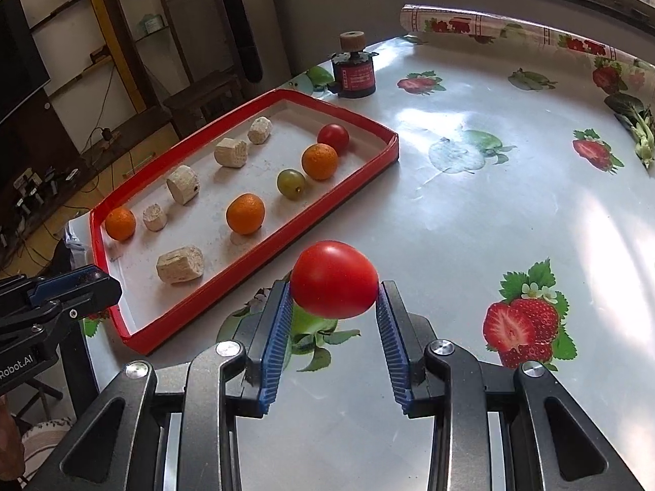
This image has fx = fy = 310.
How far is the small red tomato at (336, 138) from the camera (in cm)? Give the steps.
Physical size: about 3.2 cm
Edge pixels: (321, 129), (348, 145)
Size in pixels = sqrt((348 - 321)^2 + (145 - 129)^2) = 31 px
Depth = focal length * physical size / size in pixels = 310 * 3.2 / 31 = 32.0 cm
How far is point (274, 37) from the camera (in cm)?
179.3
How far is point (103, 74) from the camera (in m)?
1.45
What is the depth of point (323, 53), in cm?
190.2
